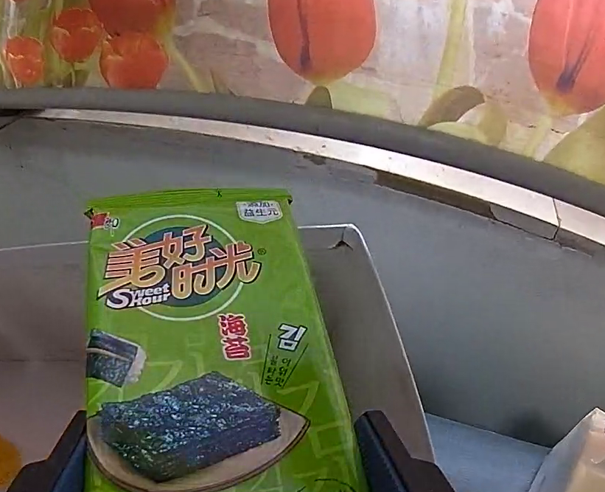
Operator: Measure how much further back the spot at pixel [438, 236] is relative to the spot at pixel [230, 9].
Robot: It's 89 millimetres deeper.
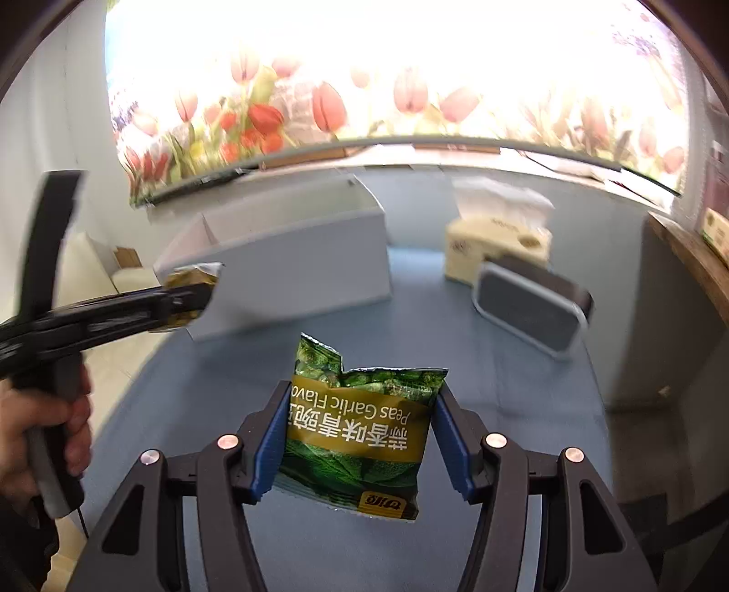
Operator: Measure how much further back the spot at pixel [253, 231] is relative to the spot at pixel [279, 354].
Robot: It's 157 millimetres deeper.
